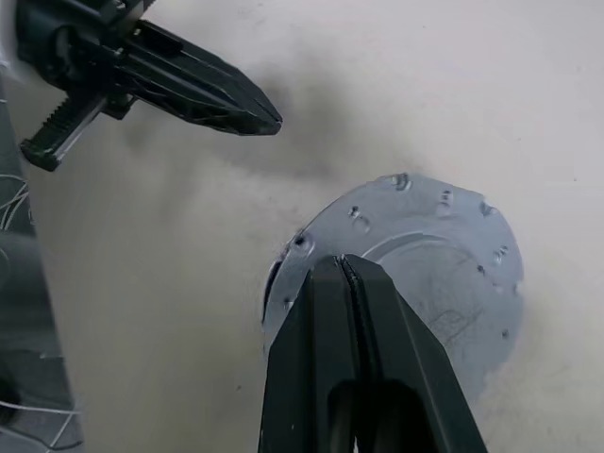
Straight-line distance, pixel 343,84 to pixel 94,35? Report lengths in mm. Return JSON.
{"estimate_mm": 156}

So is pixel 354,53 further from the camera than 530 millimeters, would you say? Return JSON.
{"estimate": false}

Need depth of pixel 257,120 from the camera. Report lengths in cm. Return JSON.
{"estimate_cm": 16.3}

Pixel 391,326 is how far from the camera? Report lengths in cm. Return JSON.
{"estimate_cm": 6.5}

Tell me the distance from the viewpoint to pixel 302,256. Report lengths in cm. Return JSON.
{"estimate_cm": 10.1}

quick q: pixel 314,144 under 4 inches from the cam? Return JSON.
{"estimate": false}

